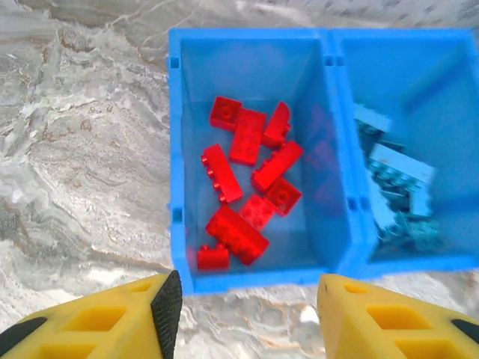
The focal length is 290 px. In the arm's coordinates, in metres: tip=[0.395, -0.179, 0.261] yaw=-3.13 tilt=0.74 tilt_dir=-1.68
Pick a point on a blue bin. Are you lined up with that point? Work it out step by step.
Blue bin: at (254, 281)
Spot straight below the gripper: (226, 275)
Gap right in the image ~ 0.026 m
Gap up in the image ~ -0.006 m
Image right, in the arm's axes = (cos(yaw), sin(yaw)) = (cos(-3.13), sin(-3.13)) = (-1.000, -0.012)
Image up, in the arm's axes = (-sin(yaw), cos(yaw)) = (0.012, -1.000)
Move = gap right * image right + gap up * image up = 0.026 * (-1.000, -0.012) + (-0.006) * (0.012, -1.000) = (-0.026, 0.006) m
Target = tip + move = (0.395, -0.179) + (-0.026, 0.006) = (0.369, -0.173) m
Length of the move = sqrt((-0.026)**2 + 0.006**2) = 0.027 m
Lined up (within 0.02 m)? 0.027 >= 0.02, so no
